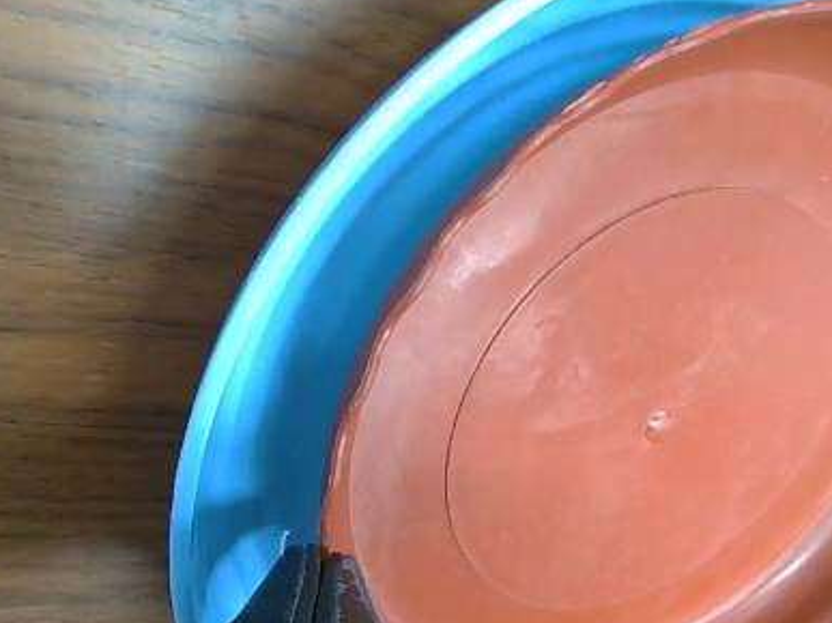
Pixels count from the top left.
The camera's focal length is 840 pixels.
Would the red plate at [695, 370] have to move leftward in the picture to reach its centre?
Yes.

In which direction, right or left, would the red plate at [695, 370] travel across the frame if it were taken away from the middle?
Right.

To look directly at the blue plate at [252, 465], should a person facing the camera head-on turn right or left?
Right.

